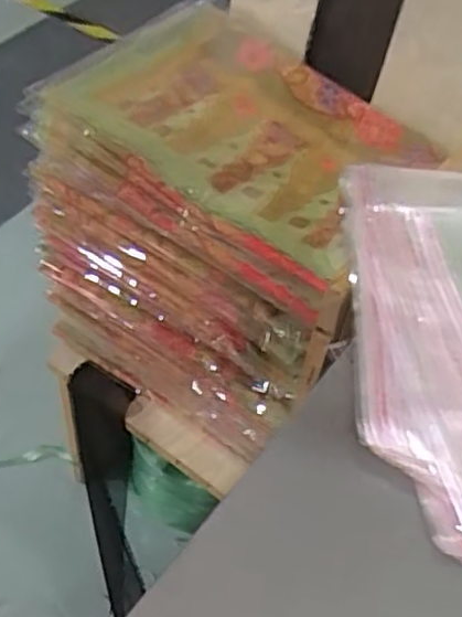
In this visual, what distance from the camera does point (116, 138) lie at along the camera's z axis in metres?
0.671

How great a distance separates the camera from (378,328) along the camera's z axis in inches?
19.25

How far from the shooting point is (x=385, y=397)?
17.82 inches

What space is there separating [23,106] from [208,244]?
22.2 cm

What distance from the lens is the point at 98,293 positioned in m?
0.784

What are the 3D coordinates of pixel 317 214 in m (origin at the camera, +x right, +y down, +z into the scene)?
(0.079, -0.085, 0.694)

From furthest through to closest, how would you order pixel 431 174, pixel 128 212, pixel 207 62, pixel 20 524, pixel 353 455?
1. pixel 20 524
2. pixel 207 62
3. pixel 128 212
4. pixel 431 174
5. pixel 353 455

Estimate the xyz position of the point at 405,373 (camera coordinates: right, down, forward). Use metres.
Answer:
(0.111, 0.042, 0.466)

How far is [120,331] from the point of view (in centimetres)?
84.2

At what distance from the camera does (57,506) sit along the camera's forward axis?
3.637ft

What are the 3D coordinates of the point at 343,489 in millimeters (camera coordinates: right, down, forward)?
(67, 107, 423)

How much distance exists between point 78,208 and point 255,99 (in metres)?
0.207

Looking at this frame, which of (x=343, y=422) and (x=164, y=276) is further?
(x=164, y=276)

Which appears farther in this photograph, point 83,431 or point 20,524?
point 20,524

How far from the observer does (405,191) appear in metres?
0.581

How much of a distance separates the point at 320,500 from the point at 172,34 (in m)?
0.549

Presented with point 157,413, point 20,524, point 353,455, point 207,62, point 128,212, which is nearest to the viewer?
point 353,455

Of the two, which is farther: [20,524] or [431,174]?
[20,524]

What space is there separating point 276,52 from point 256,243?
0.256m

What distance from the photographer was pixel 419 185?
1.918 feet

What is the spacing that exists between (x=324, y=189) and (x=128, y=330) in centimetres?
27.7

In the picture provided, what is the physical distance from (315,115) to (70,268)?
302mm

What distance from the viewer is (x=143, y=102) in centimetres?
71.5
